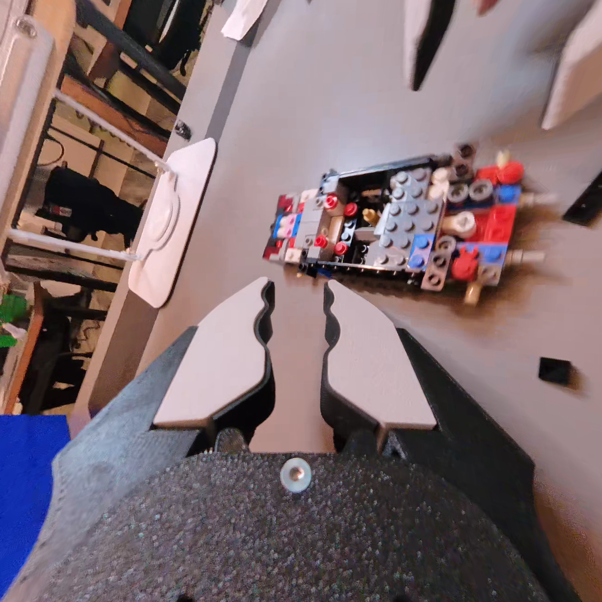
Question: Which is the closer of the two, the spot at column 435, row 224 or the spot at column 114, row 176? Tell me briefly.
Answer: The spot at column 435, row 224 sits closer.

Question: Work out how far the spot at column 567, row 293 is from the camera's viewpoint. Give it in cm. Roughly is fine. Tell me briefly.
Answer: Maybe 10 centimetres.

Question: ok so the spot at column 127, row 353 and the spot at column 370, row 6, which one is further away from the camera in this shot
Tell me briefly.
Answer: It would be the spot at column 127, row 353.

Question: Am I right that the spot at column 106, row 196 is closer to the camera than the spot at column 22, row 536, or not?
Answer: no

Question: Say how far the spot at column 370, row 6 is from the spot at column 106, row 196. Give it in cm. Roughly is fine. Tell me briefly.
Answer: It comes to 232 centimetres.

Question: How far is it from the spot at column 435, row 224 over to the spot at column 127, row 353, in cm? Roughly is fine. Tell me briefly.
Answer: They're about 41 centimetres apart.

